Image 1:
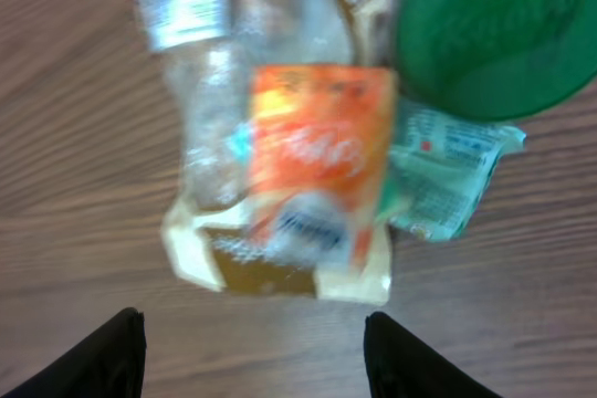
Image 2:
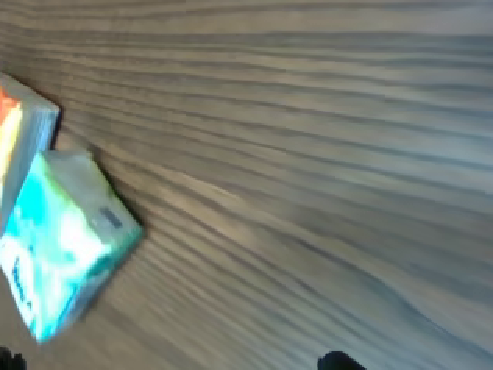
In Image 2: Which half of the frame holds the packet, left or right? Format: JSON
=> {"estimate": "left"}
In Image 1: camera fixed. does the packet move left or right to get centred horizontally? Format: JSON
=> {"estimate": "left"}
